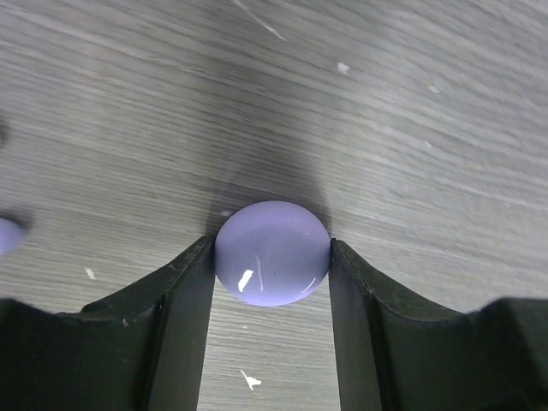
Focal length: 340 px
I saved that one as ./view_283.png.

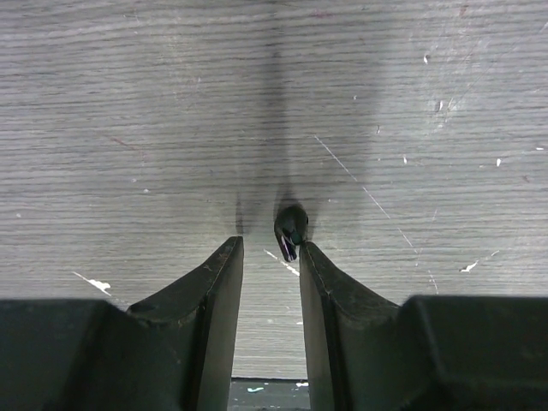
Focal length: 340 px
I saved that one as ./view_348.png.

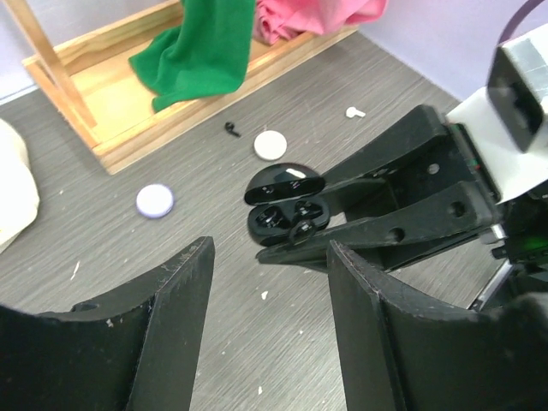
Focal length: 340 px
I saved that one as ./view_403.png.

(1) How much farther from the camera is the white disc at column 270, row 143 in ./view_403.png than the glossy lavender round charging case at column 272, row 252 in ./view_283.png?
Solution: 0.391 m.
